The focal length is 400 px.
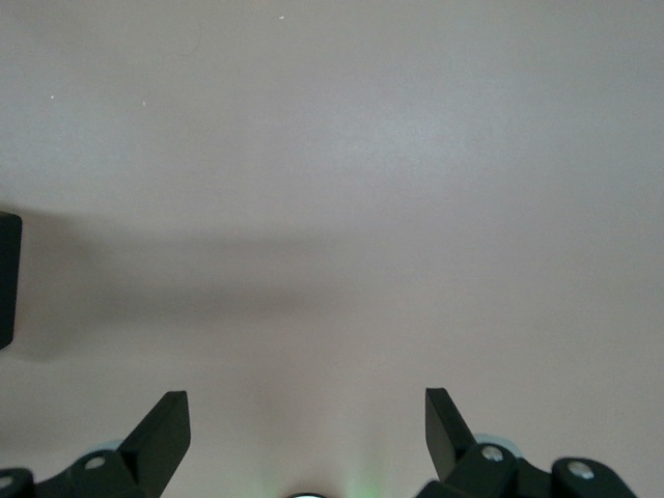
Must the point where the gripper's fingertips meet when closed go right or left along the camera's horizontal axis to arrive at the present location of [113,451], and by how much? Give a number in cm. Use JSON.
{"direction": "left", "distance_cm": 5.1}

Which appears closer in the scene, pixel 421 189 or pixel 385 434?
pixel 421 189

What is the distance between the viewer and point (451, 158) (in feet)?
2.00

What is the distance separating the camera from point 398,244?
2.073ft

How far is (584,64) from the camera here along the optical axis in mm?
582

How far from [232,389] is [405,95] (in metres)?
0.55

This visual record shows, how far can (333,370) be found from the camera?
0.67m

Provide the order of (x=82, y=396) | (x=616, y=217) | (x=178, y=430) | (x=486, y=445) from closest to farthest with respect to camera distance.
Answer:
(x=486, y=445) < (x=178, y=430) < (x=616, y=217) < (x=82, y=396)

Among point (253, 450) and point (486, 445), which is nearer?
point (486, 445)

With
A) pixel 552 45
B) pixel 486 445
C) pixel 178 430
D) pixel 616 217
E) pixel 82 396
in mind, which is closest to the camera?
pixel 486 445

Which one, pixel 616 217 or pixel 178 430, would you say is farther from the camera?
pixel 616 217

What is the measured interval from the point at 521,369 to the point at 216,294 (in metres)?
0.52

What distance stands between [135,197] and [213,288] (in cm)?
18.8

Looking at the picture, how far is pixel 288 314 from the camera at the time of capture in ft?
2.15

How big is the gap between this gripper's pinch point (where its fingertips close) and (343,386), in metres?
0.54

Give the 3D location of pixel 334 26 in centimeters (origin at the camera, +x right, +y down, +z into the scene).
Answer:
(0.0, -32.6, 57.9)

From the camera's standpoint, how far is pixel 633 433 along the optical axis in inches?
26.72

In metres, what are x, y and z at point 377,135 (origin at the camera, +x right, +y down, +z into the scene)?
(0.064, -0.174, 0.605)

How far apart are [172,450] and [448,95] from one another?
58.8 cm

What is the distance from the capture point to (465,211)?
62.2 centimetres

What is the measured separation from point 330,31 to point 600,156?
1.462ft

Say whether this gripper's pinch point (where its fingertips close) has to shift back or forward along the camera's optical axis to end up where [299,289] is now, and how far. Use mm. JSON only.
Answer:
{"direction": "forward", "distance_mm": 484}

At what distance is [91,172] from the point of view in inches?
24.49

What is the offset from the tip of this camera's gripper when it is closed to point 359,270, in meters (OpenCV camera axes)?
(0.050, -0.029, 0.477)

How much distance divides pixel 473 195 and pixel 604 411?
43.6 cm

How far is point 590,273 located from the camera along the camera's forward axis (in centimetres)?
63.4

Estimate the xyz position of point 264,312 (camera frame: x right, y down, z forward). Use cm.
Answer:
(-11.5, 10.1, 65.5)
